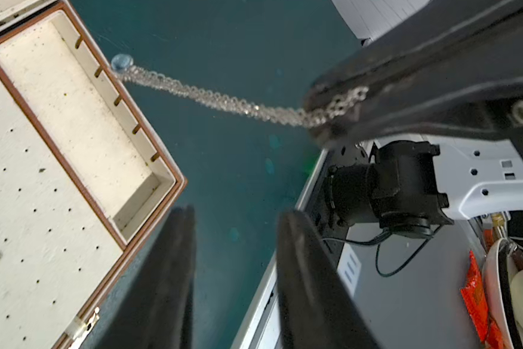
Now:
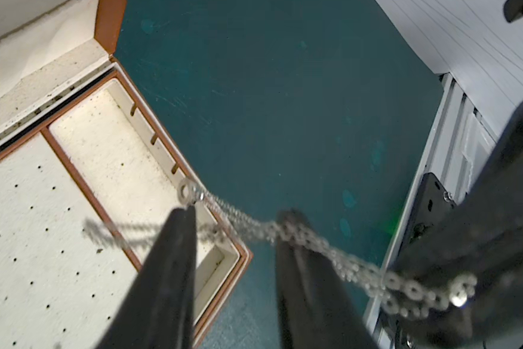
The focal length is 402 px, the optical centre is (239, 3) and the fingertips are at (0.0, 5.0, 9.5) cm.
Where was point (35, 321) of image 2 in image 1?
out of view
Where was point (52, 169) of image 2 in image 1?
out of view
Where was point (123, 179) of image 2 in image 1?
[65, 108]
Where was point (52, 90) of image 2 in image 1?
out of view
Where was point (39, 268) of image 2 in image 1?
out of view
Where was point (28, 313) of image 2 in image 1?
out of view
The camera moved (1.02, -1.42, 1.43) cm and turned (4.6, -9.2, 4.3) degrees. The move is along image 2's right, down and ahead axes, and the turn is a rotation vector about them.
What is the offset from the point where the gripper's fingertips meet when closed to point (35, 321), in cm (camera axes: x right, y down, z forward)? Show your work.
Match in image 1: out of view, so can't triangulate
Depth by eye ~ 20.5 cm
Right of the camera ~ -10.4 cm
Down from the camera ~ 15.2 cm
Offset = (right, down, depth) - fingertips = (-10.4, 15.2, 20.5) - (0.0, 5.0, 9.5) = (-10.4, 10.2, 11.0) cm
Would the fingertips close on that exact spot? no
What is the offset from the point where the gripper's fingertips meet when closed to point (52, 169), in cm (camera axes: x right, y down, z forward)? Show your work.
Match in image 1: out of view, so can't triangulate
Depth by eye ~ 23.9 cm
Right of the camera ~ -11.1 cm
Down from the camera ~ 9.2 cm
Offset = (right, down, depth) - fingertips = (-11.1, 9.2, 23.9) - (0.0, 5.0, 9.5) = (-11.1, 4.2, 14.4) cm
Would the fingertips close on that exact spot? no
